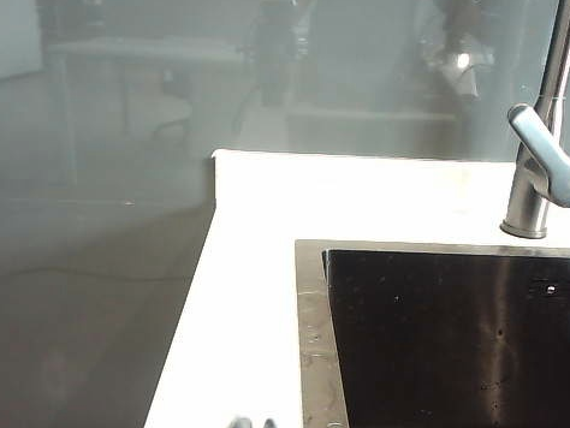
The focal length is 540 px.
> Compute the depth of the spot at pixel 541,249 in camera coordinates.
52.1 centimeters
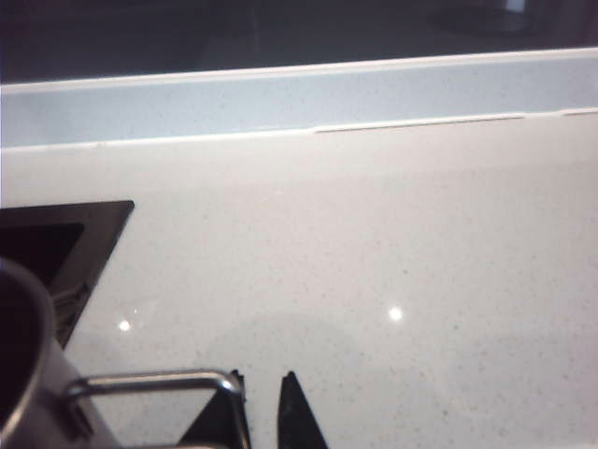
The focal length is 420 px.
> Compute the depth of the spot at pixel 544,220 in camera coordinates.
27.1 centimeters
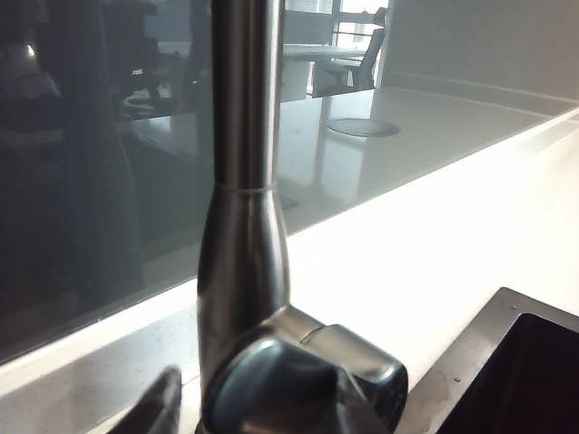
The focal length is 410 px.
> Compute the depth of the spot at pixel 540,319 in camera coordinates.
32.2 centimeters
